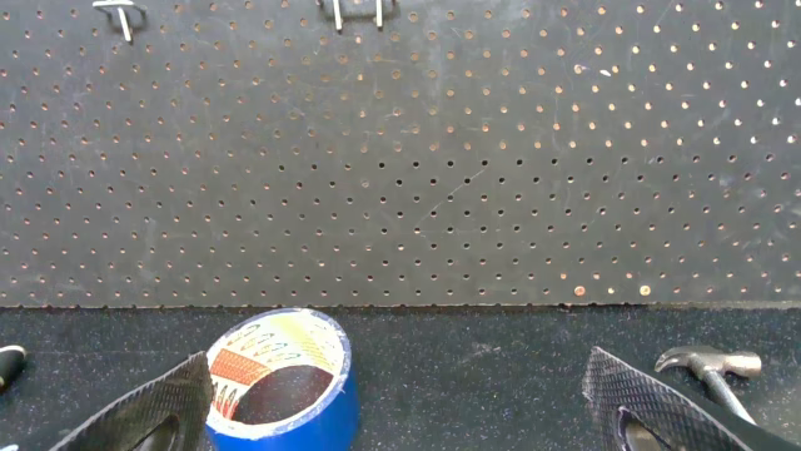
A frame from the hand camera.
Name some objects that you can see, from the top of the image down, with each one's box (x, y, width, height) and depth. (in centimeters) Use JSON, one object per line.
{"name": "black pegboard", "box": [0, 0, 801, 306], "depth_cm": 29.6}
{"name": "blue tape roll", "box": [207, 308, 152, 143], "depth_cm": 26.8}
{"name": "hammer", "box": [655, 346, 106, 77], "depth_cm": 26.1}

